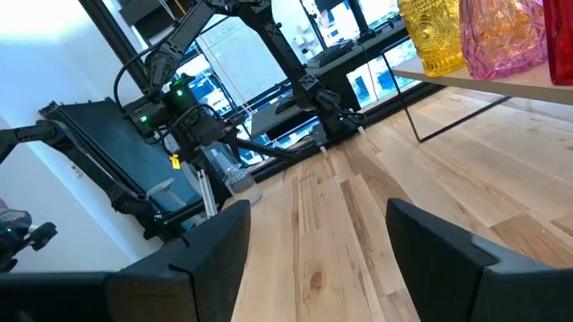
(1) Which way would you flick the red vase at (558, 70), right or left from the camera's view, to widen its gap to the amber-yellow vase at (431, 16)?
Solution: Right
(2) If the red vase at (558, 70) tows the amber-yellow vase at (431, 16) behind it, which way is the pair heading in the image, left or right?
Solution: Right
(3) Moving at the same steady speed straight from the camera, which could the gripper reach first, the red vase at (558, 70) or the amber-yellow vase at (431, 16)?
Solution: The red vase
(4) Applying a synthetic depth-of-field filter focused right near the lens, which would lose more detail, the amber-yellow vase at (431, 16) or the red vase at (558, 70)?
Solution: The amber-yellow vase
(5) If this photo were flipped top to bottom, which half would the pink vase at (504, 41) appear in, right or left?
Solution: Right
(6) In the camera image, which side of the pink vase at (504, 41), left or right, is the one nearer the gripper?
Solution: Left
